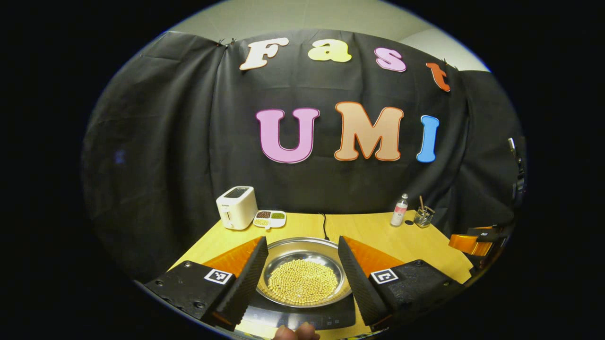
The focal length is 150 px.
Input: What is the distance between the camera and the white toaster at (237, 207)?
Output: roughly 550 mm
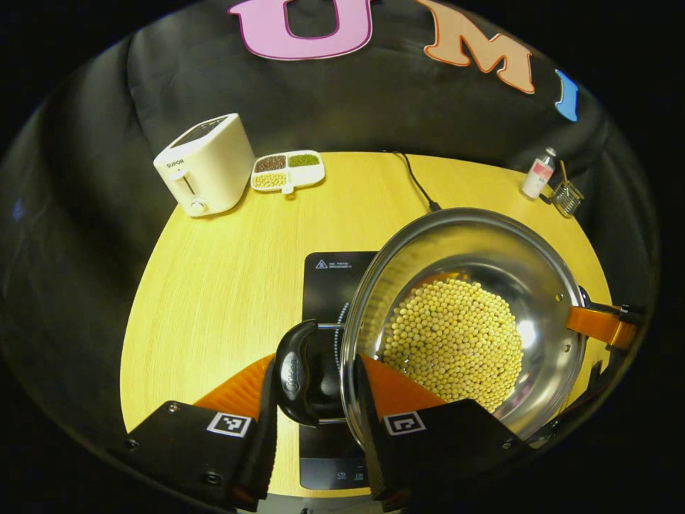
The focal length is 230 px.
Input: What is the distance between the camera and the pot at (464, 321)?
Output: roughly 197 mm
